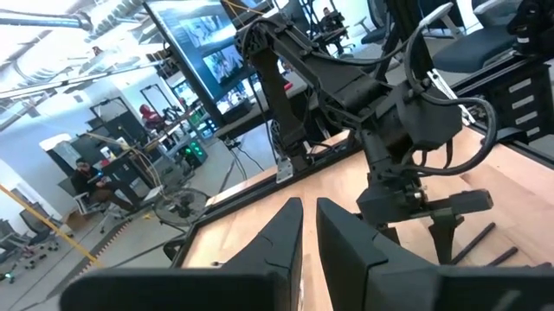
> Find the distance between the spot at (x=321, y=175) and the camera. In feet, please. Round it. Leave out the unit.
2
> What is the distance between the spot at (x=230, y=69) and the spot at (x=321, y=175), measured point to point (feet)? Round it. Leave out the unit.
3
> Verify: the spot at (x=276, y=28) has smaller depth from the camera than the spot at (x=230, y=69). Yes or no?
Yes.
> what is distance of the spot at (x=443, y=105) to the camera
In feet, please. Round it. Leave out the unit.
1
> Tell me if the spot at (x=248, y=105) is nearer to the camera than 2 ft. Yes or no?
No.
> farther from camera: the spot at (x=472, y=41) than the spot at (x=170, y=105)? Yes or no?
No.
> How far from the spot at (x=248, y=105) is the spot at (x=443, y=105) (feet)? Round it. Leave out the unit.
3
